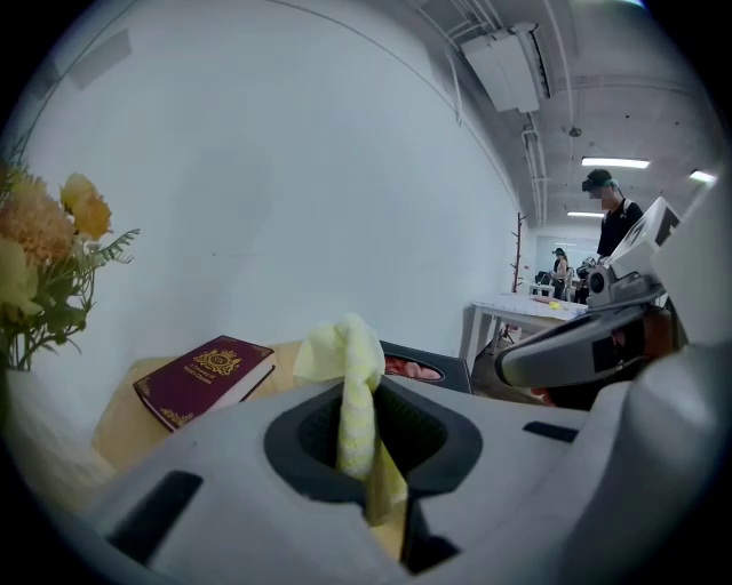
Give me the range from the camera to the spot at (437, 335). A rough figure will do. Tell me briefly.
Answer:
92 centimeters.
Between the spot at (347, 286) and the spot at (394, 306), which is at greater depth? Answer in a sentence.
Answer:
It would be the spot at (394, 306).
please estimate depth for the spot at (364, 301)
A rough figure will do. Answer in a sentence.
Answer:
It's 57 centimeters away.
Is the spot at (254, 336) out past 75 centimeters from the camera?
Answer:
no
